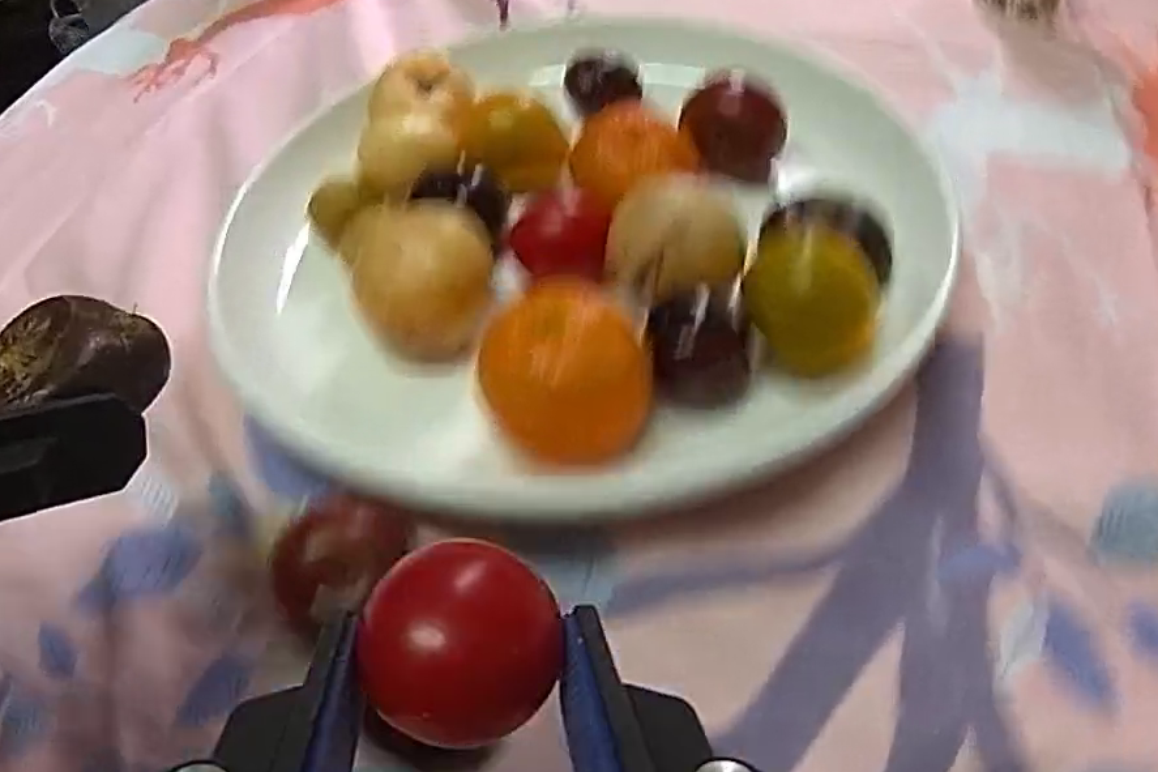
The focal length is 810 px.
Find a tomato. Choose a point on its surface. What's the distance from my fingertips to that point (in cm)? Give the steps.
Where the fingertips would meet: at (472, 650), depth ≈ 12.9 cm
Tomato: at (461, 642), depth ≈ 10.8 cm
Ahead = object depth - fingertip depth = 10.8 - 12.9 = -2.1 cm
Right of the fingertips ≈ -0.2 cm
Down from the fingertips ≈ -0.7 cm
Distance = √(ahead² + right² + down²) = √((-2.1)² + (-0.2)² + (-0.7)²) = 2.2 cm
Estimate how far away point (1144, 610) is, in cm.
15.0
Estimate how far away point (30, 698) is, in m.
0.211
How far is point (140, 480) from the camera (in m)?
0.256
